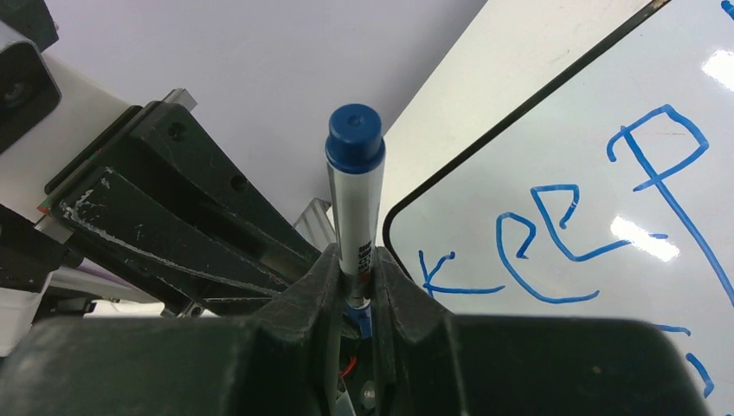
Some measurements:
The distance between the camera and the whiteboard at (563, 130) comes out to 0.20 m.
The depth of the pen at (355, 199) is 0.08 m.
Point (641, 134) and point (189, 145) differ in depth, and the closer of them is point (189, 145).
